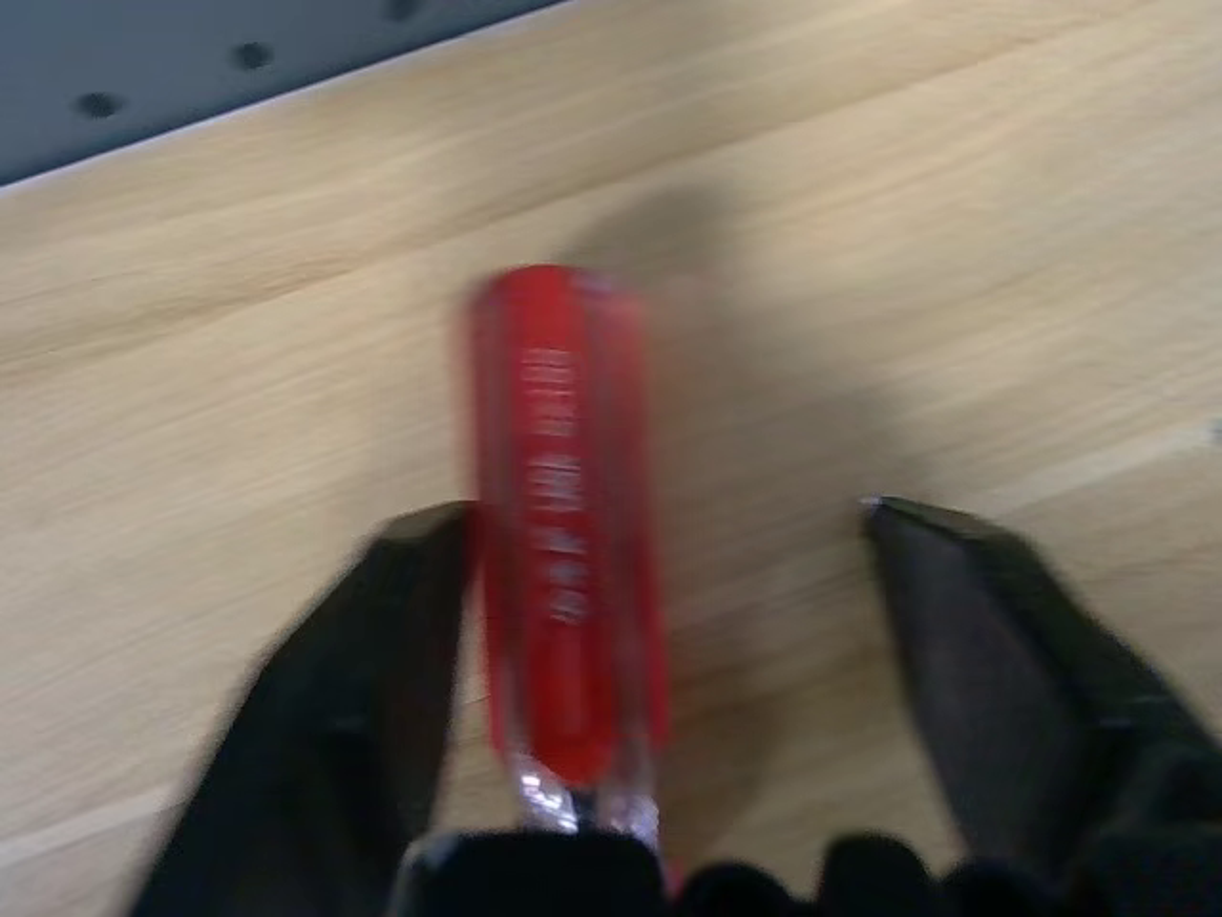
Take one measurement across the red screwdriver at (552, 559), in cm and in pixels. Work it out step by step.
Real size ≈ 2.2 cm
Endpoints: (482, 564), (654, 553)
Size in the image = √((654 - 482)² + (564 - 553)²) = 172 px
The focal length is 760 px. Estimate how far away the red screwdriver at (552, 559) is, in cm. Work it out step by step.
Depth = focal length · real size / size in the image = 760 · 2.2 / 172 = 9.7 cm
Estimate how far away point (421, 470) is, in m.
0.114
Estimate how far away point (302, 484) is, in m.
0.115
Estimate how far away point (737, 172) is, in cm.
11.8
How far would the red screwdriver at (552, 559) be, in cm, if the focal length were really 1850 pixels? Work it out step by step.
Depth = focal length · real size / size in the image = 1850 · 2.2 / 172 = 23.7 cm
